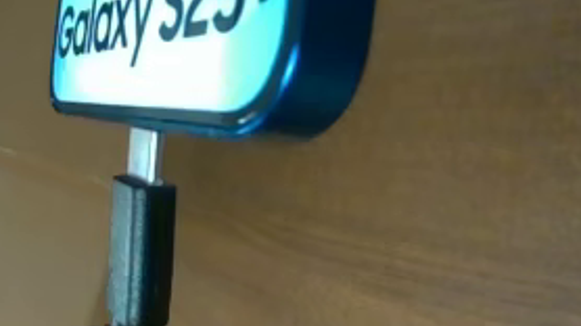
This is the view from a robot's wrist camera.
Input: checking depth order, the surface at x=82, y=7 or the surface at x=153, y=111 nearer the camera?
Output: Should be the surface at x=153, y=111.
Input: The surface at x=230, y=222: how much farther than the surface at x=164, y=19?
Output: The gap is 56.9 centimetres.
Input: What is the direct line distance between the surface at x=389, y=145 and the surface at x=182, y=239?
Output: Somewhere around 31.2 centimetres.
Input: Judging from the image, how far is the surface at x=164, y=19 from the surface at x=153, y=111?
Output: 1.0 centimetres
